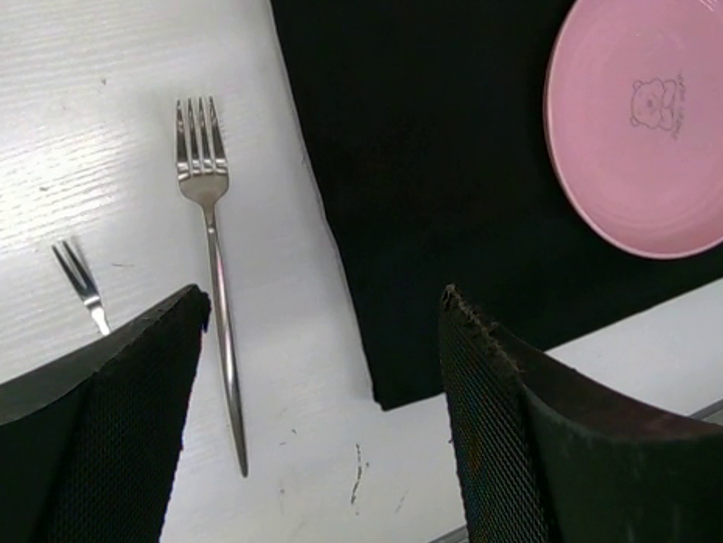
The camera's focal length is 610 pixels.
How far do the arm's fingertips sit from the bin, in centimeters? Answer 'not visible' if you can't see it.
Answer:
not visible
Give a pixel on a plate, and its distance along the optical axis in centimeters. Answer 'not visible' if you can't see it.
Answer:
(669, 98), 40.7 centimeters
